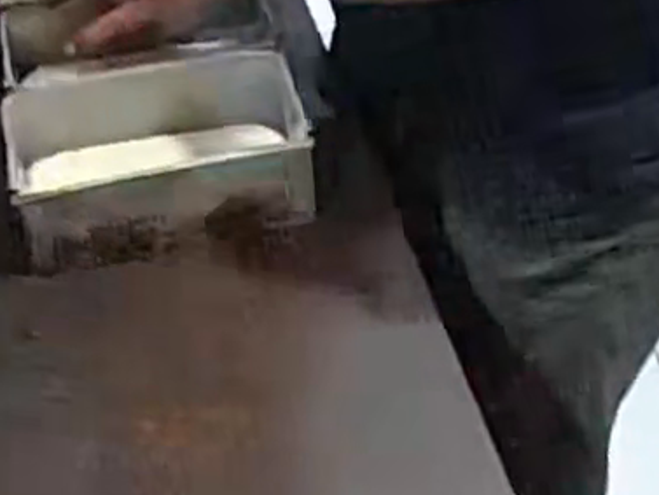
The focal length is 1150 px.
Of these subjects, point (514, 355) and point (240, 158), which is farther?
point (514, 355)

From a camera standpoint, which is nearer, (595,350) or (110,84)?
(110,84)

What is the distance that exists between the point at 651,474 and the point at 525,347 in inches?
29.09

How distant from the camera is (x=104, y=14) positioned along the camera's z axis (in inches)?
30.79

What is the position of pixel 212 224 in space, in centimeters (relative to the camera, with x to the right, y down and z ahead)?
(-7.8, -1.5, 76.7)

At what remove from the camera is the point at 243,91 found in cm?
78.9

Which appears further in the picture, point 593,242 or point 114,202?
point 593,242

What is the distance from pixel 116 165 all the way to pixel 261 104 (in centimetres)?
10.9

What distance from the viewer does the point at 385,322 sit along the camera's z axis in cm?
75.7

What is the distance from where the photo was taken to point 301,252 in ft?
2.581

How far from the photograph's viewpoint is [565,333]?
0.860 m

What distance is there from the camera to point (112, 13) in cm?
78.1

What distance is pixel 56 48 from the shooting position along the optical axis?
0.838m

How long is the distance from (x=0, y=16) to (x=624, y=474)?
3.386 feet

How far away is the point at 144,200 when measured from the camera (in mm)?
736

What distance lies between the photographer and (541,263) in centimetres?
82.3

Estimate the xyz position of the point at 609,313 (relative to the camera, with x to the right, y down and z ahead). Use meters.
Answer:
(0.201, 0.048, 0.851)

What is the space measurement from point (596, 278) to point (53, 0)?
0.440 m

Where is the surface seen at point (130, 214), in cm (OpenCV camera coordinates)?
(-13.1, -2.2, 74.7)

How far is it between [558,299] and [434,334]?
0.127 m
